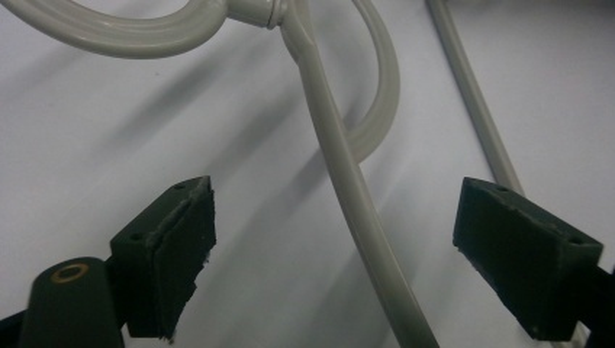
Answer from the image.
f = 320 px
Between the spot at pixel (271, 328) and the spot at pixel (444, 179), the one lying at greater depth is the spot at pixel (444, 179).
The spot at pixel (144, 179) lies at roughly 13.0 centimetres from the camera.
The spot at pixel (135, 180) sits 13.0 centimetres from the camera.
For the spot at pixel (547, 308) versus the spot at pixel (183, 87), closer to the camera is the spot at pixel (547, 308).
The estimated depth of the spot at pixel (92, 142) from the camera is 13.6 centimetres.
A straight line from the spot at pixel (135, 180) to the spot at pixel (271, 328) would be 8.0 centimetres long.
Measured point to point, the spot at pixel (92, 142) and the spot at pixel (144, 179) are 3.1 centimetres apart.
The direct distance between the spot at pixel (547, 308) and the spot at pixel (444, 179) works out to 7.9 centimetres.
